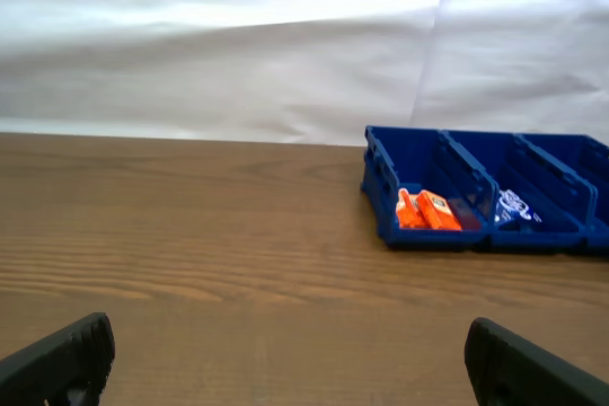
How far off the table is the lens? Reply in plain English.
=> It's 24.7cm up.
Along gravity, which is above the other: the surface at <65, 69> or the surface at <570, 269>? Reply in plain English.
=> It's the surface at <65, 69>.
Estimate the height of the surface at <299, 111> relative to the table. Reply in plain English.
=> It's 6.2cm up.
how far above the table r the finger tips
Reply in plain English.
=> I'd estimate 16.5cm.
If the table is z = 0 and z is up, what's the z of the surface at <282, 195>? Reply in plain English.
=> It's 0.0cm up.
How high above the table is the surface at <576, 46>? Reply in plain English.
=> It's 17.7cm up.
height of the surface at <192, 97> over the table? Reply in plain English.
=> Its height is 7.5cm.
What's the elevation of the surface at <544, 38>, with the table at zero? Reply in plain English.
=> Its height is 18.5cm.
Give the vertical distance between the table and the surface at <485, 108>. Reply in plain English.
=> Its height is 8.3cm.
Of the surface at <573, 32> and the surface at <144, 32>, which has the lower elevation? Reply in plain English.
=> The surface at <144, 32> is lower.
